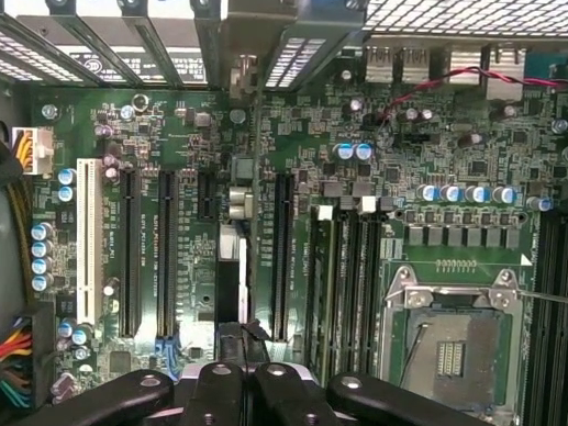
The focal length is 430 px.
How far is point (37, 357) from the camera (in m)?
0.217
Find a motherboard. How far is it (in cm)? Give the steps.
Position in the image: (389, 230)
Opposite edges: (34, 241), (537, 258)
Apparent size = sqrt((537 - 34)**2 + (258 - 241)**2) = 503 px
True size ~ 27.1 cm
Depth = focal length * true size / apparent size = 430 * 27.1 / 503 = 23.2 cm
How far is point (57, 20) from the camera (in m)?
0.126
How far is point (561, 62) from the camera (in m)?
0.216
